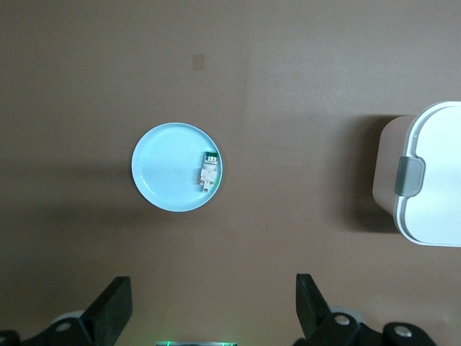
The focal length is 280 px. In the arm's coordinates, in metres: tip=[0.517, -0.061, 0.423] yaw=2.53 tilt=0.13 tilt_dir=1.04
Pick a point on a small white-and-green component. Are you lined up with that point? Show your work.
Small white-and-green component: at (209, 172)
Where the gripper would land: (225, 162)
Error right in the image ≈ -0.033 m
Error up in the image ≈ -0.014 m
Image right, in the arm's axes = (cos(yaw), sin(yaw)) = (cos(2.53), sin(2.53)) = (-0.819, 0.574)
Image up, in the arm's axes = (-sin(yaw), cos(yaw)) = (-0.574, -0.819)
Move = error right * image right + error up * image up = -0.033 * (-0.819, 0.574) + (-0.014) * (-0.574, -0.819) = (0.035, -0.007) m
Goal = tip + move = (0.517, -0.061) + (0.035, -0.007) = (0.552, -0.068) m
Distance to move = sqrt(0.035^2 + (-0.007)^2) = 0.036 m
Lined up (within 0.02 m)? 0.036 >= 0.02, so no
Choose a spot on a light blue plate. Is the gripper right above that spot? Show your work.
Light blue plate: at (162, 184)
Where the gripper would land: (225, 162)
Error right in the image ≈ -0.135 m
Error up in the image ≈ -0.043 m
Image right, in the arm's axes = (cos(yaw), sin(yaw)) = (cos(2.53), sin(2.53)) = (-0.819, 0.574)
Image up, in the arm's axes = (-sin(yaw), cos(yaw)) = (-0.574, -0.819)
Move = error right * image right + error up * image up = -0.135 * (-0.819, 0.574) + (-0.043) * (-0.574, -0.819) = (0.135, -0.042) m
Goal = tip + move = (0.517, -0.061) + (0.135, -0.042) = (0.652, -0.103) m
Distance to move = sqrt(0.135^2 + (-0.042)^2) = 0.141 m
Lined up (within 0.02 m)? 0.141 >= 0.02, so no
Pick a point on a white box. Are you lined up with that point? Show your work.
White box: at (435, 144)
Where the gripper would land: (225, 162)
Error right in the image ≈ 0.332 m
Error up in the image ≈ 0.046 m
Image right, in the arm's axes = (cos(yaw), sin(yaw)) = (cos(2.53), sin(2.53)) = (-0.819, 0.574)
Image up, in the arm's axes = (-sin(yaw), cos(yaw)) = (-0.574, -0.819)
Move = error right * image right + error up * image up = 0.332 * (-0.819, 0.574) + 0.046 * (-0.574, -0.819) = (-0.298, 0.153) m
Goal = tip + move = (0.517, -0.061) + (-0.298, 0.153) = (0.219, 0.092) m
Distance to move = sqrt((-0.298)^2 + 0.153^2) = 0.335 m
Lined up (within 0.02 m)? 0.335 >= 0.02, so no
